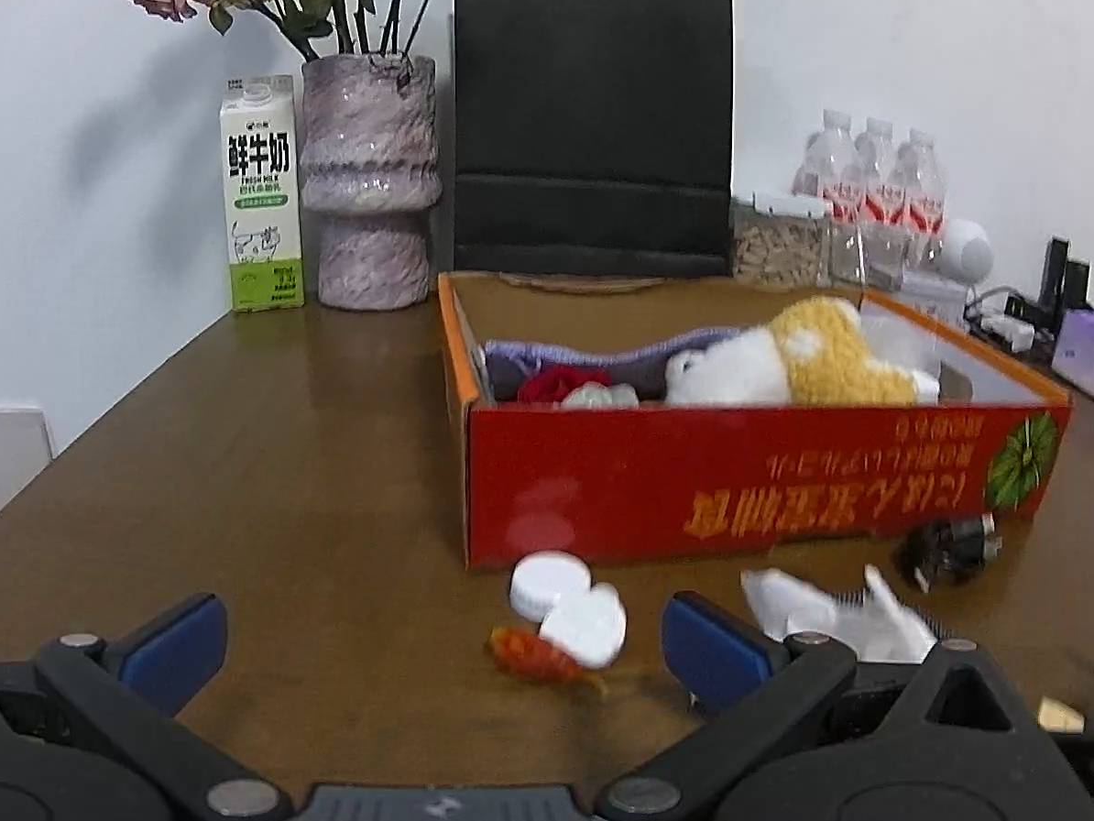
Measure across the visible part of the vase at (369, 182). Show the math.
Physical size ≈ 12.9 cm
Endpoints: (300, 182), (440, 182)
Size in the image = 440 − 300 = 140 px
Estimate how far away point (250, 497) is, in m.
0.32
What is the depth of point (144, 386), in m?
0.47
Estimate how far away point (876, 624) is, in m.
0.16
